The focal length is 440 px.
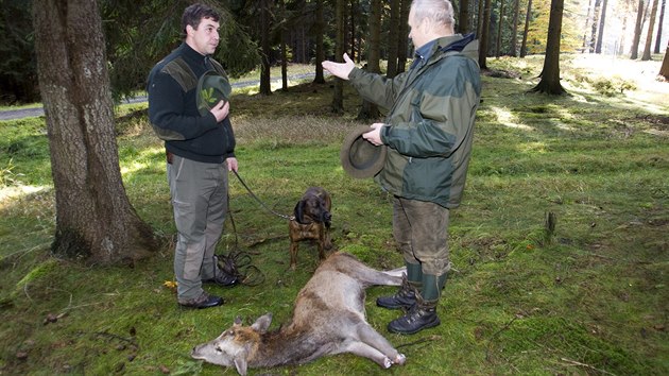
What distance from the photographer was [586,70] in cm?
2792

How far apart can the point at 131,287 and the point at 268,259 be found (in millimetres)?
1627

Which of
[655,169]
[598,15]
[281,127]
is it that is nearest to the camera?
[655,169]

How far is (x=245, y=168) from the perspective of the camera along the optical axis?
1047cm

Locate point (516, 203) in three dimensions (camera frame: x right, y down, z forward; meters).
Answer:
(3.00, 0.25, 7.31)

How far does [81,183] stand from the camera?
5023mm

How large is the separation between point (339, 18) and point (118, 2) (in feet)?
35.4

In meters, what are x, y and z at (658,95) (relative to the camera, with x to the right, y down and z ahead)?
(14.27, -4.09, 19.52)

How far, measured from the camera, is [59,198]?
5.11m

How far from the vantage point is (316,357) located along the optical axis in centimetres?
375

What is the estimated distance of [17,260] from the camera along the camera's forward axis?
17.7 ft

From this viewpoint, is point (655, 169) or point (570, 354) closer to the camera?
point (570, 354)

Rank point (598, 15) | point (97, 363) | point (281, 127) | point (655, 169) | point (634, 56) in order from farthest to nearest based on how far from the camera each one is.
point (598, 15) → point (634, 56) → point (281, 127) → point (655, 169) → point (97, 363)

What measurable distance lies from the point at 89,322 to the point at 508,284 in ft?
14.1

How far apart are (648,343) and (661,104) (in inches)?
699

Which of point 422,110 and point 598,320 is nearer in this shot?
point 422,110

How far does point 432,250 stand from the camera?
377 cm

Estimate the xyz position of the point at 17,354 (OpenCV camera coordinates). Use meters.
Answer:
(-2.83, 1.48, 3.96)

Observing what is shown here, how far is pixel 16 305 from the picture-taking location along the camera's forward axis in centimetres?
461

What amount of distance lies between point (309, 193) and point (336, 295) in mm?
1675

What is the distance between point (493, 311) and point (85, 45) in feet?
16.4

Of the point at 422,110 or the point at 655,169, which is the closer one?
the point at 422,110

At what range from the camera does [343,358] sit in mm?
3785
